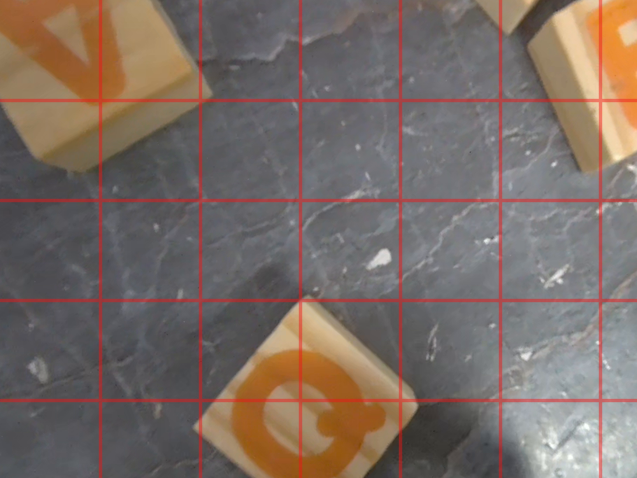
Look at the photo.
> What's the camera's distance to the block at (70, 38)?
Looks like 9.3 cm.
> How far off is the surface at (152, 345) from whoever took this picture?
That's 10.3 cm.
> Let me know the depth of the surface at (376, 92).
Approximately 10.3 cm.
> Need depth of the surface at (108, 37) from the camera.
I'd estimate 9.3 cm.
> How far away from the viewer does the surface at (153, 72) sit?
I'd estimate 9.2 cm.
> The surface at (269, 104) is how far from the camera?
I'd say 10.4 cm.
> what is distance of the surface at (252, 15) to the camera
Its depth is about 10.5 cm.
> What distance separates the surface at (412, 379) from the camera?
9.9 cm or so.
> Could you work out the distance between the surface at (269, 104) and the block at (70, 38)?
Around 3.3 cm, point to point.
